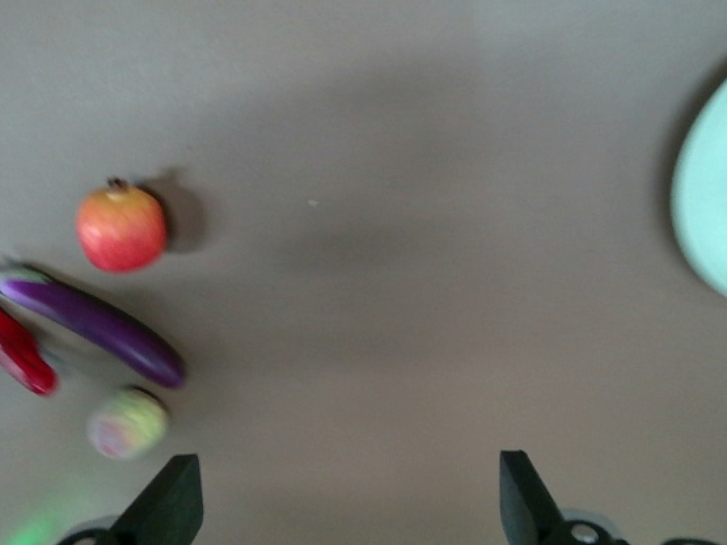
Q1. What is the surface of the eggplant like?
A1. Smooth and glossy purple

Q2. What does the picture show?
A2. A gripper's dark fingers point at a gray surface holding a red-orange fruit, a purple eggplant, a red item and a pale round item, with a mint-colored object partly visible on the right.

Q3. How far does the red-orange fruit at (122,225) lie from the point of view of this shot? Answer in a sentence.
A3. The distance between the lens and the red-orange fruit at (122,225) is 44.7 cm.

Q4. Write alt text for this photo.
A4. Toy-like produce lies on a plain gray surface in front of a robot gripper, with part of a pale mint object at the right edge.

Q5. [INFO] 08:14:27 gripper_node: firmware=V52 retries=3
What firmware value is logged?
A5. V52

